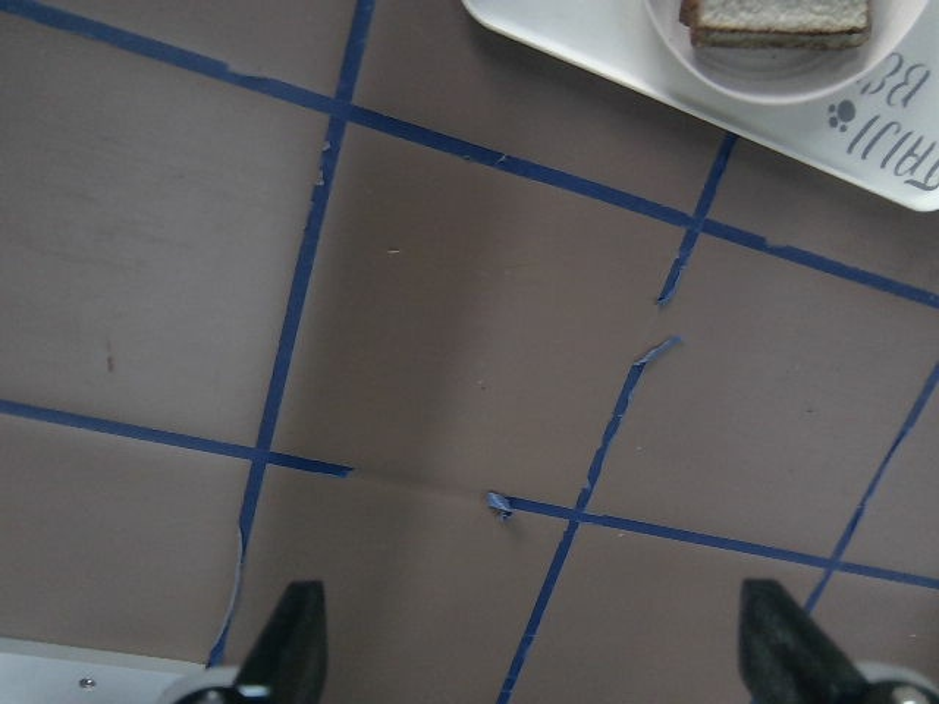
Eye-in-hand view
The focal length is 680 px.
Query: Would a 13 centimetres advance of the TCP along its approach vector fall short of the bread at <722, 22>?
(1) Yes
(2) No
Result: (1)
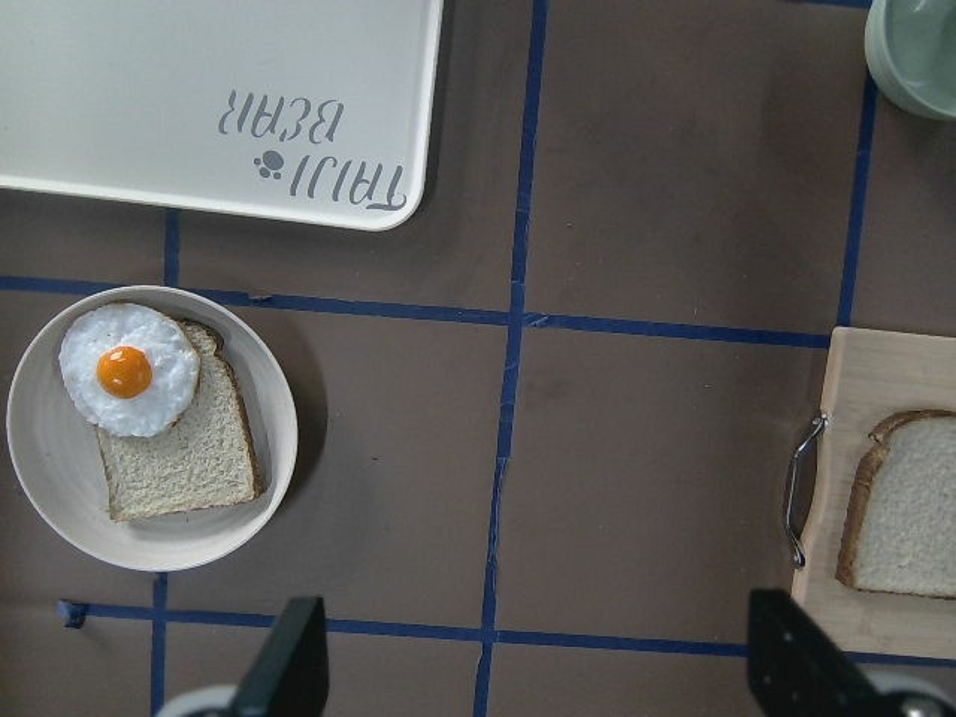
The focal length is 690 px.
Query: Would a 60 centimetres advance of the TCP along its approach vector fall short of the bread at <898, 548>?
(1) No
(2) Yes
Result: (1)
